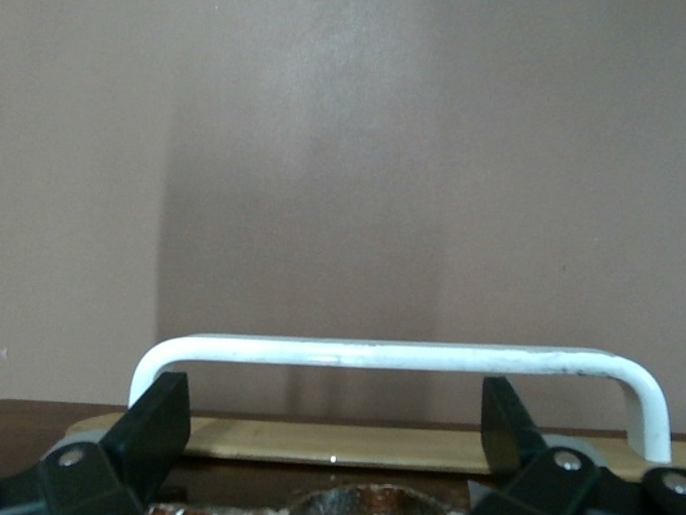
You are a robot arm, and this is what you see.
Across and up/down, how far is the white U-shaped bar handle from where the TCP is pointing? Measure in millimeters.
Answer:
Right 97 mm; down 1 mm.
